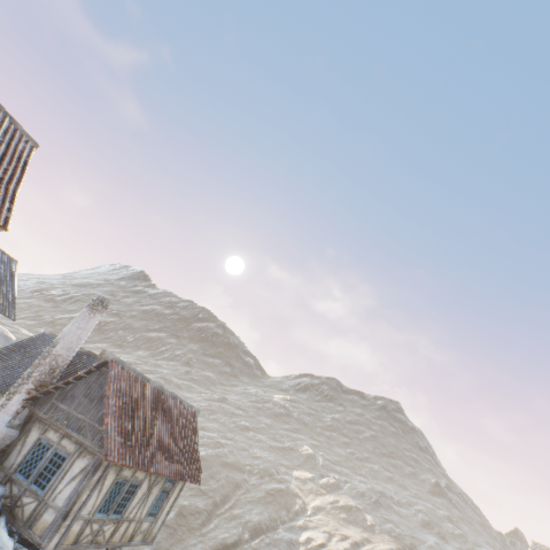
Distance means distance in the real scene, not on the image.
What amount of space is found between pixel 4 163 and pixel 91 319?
7.49 meters

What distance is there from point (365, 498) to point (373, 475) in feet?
56.6

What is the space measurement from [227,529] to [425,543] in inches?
1236

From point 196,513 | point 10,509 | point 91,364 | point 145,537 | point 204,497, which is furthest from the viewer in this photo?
point 204,497

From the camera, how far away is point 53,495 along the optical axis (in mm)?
12224

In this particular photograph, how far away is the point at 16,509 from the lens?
12254 mm

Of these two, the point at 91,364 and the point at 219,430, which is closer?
the point at 91,364

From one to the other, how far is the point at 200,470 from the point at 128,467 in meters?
5.57

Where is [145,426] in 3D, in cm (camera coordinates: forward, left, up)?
(1500, 526, -633)

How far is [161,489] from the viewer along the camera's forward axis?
15613 mm

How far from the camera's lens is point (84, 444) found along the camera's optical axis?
511 inches

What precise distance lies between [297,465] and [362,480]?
1332cm

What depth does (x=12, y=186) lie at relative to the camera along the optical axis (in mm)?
10426

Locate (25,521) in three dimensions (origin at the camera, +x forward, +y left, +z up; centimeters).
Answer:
(1188, 805, -811)

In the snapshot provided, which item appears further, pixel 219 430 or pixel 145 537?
pixel 219 430

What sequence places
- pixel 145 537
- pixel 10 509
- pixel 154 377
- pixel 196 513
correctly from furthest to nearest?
pixel 154 377, pixel 196 513, pixel 145 537, pixel 10 509

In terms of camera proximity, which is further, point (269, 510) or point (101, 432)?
point (269, 510)

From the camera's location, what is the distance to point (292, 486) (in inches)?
2016

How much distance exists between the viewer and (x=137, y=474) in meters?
14.1

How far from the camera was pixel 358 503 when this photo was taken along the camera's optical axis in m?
53.6

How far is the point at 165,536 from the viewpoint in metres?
33.3

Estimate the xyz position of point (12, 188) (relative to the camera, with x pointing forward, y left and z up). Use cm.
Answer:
(1045, 680, 214)

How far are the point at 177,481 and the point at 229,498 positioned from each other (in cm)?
3224
